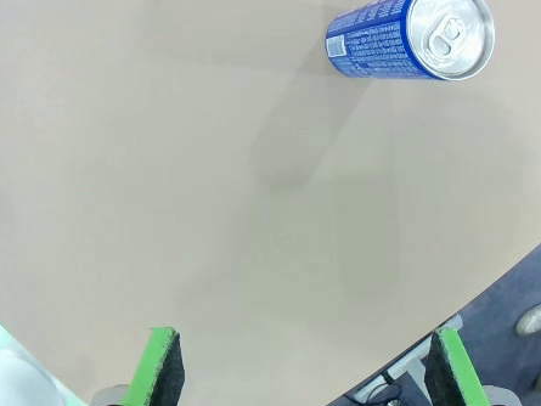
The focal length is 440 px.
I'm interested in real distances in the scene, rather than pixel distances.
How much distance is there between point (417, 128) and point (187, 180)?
0.616 feet

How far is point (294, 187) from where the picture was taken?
33.9 cm

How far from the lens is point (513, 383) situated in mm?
1687

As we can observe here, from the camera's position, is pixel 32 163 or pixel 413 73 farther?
pixel 32 163

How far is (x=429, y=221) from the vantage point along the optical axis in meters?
0.369

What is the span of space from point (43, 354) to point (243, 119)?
0.265 metres

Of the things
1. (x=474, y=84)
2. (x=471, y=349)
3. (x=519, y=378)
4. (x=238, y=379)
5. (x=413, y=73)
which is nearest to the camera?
(x=413, y=73)

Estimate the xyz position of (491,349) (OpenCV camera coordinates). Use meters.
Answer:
(0.915, 0.605, 1.595)

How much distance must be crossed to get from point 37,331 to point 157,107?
0.215m

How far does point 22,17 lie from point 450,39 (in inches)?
11.23

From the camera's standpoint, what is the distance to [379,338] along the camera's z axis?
0.393 metres

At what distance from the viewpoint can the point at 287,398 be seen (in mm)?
393

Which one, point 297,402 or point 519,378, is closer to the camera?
point 297,402

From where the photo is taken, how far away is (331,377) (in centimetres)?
39.5

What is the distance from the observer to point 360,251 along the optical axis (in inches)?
14.33

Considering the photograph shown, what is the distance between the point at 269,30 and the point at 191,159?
110 mm

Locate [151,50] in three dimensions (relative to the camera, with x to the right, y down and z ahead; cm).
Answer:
(-8.6, -10.9, 29.4)

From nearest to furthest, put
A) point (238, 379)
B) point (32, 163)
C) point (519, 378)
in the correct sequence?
point (32, 163) → point (238, 379) → point (519, 378)

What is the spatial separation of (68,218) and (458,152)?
0.325 metres

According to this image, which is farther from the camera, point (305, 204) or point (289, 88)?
point (305, 204)

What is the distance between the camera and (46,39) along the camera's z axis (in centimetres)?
27.6

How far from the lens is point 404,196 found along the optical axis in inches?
14.09

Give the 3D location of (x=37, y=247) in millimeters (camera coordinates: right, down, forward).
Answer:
(-186, 32, 315)
